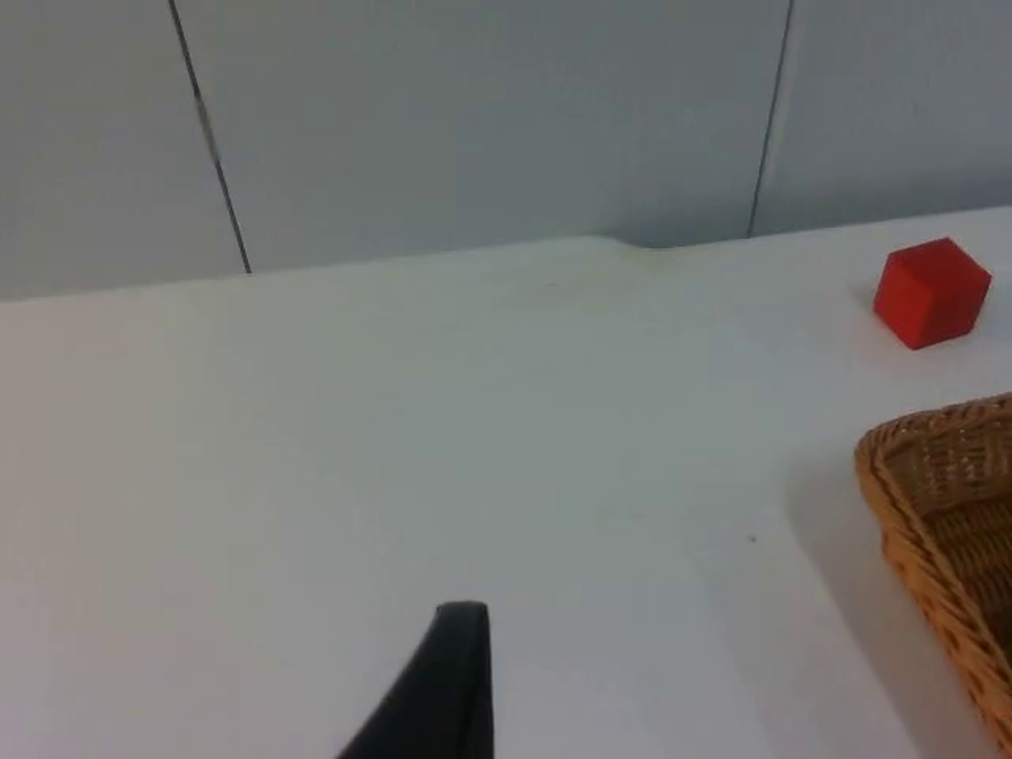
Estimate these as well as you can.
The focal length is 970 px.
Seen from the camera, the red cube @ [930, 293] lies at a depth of twenty-five inches.
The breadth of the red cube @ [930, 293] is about three inches.
